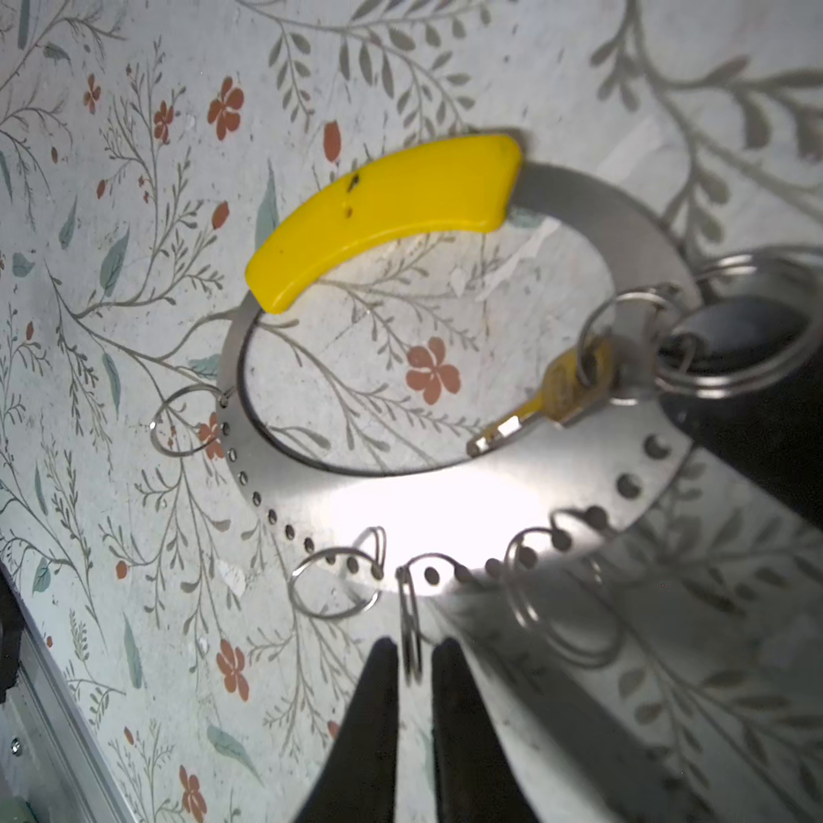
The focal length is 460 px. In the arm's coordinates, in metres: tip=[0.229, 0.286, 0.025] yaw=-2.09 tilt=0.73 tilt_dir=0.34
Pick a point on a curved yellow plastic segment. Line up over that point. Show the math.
Curved yellow plastic segment: pixel (442, 186)
Going straight down, the gripper lands at: (448, 631)
Error right in the picture ≈ 0.003 m
Error up in the picture ≈ 0.092 m
Picture right, in the arm's axes = (cos(yaw), sin(yaw)) = (cos(-2.09), sin(-2.09)) = (-0.496, -0.868)
Picture up, in the arm's axes = (-sin(yaw), cos(yaw)) = (0.868, -0.496)
Move = error right * picture right + error up * picture up = 0.003 * (-0.496, -0.868) + 0.092 * (0.868, -0.496) = (0.078, -0.048) m
Goal = tip + move = (0.229, 0.286) + (0.078, -0.048) = (0.307, 0.238) m
Distance to move = sqrt(0.078^2 + (-0.048)^2) = 0.092 m
Lined up before the move (within 0.02 m)? 0.092 >= 0.02, so no
